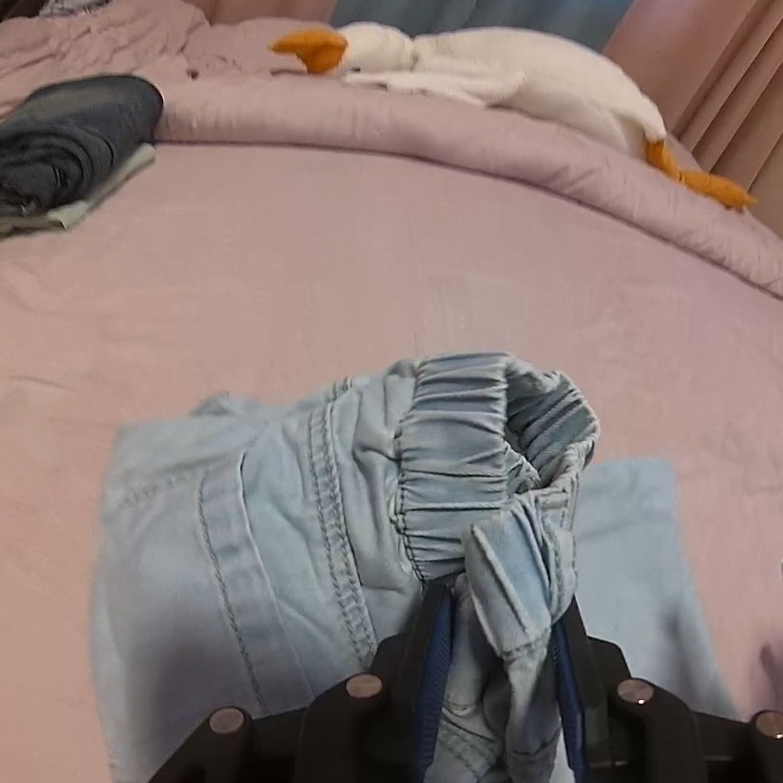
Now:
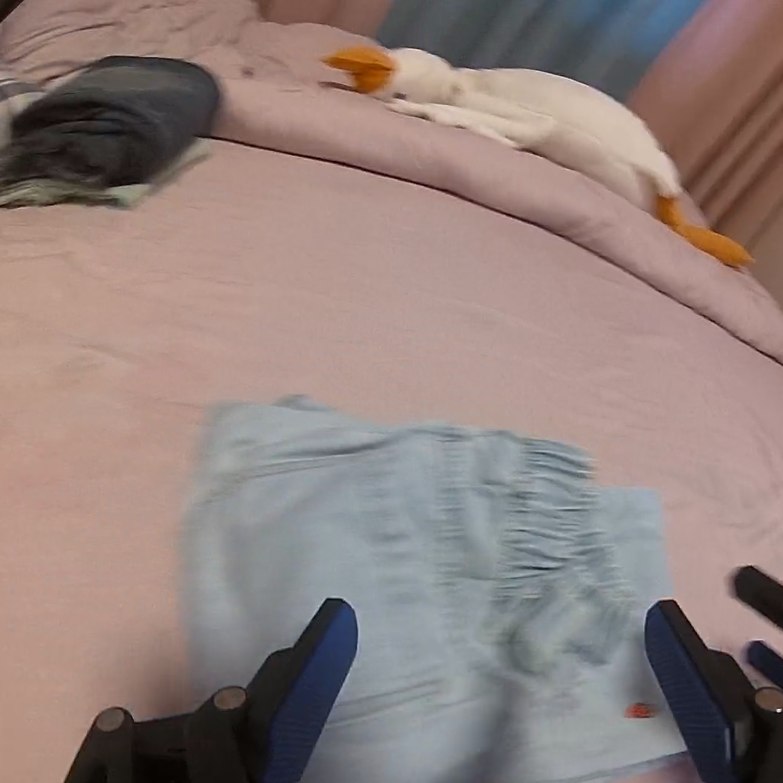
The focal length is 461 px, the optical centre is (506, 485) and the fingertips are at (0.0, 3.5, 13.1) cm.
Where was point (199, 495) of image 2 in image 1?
[100, 529]
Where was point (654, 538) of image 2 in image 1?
[665, 519]
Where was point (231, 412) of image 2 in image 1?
[128, 436]
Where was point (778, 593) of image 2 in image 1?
out of view
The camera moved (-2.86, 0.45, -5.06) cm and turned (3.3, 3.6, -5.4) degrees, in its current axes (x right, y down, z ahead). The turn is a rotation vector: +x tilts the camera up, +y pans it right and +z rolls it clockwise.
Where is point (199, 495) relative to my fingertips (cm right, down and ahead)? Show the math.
Match in image 1: (100, 529)
Lens distortion: too large to triangulate
Depth by eye ≈ 16.9 cm
Right of the camera ≈ -13.4 cm
Down from the camera ≈ 0.4 cm
From the fingertips = (right, down, depth) − fingertips = (-13.4, 0.4, 16.9) − (0.0, 3.5, 13.1) = (-13.4, -3.1, 3.8) cm
Would the fingertips close on that exact spot? no
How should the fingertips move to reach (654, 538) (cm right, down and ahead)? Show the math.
Match in image 1: (665, 519)
Lens distortion: small
With the camera's turn undone = (665, 519) rotated by (-3.3, -3.6, 5.4) degrees = (629, 558)
Disparity in x = 629 − 654 = -25 px
Pixels from centre = 629 − 506 = 123 px
Depth = (focal length × move right − pixels from centre × move ahead) ÷ disparity = (461 × (-2.86) − 123 × (-5.06)) ÷ (-25) = (-1318.46 − (-622.38)) ÷ (-25) = -696.08 ÷ (-25) = 27.8 cm
Right of the camera ≈ 9.3 cm
Down from the camera ≈ 3.4 cm
From the fingertips = (right, down, depth) − fingertips = (9.3, 3.4, 27.8) − (0.0, 3.5, 13.1) = (9.3, -0.1, 14.7) cm
Would the fingertips close on that exact spot? no
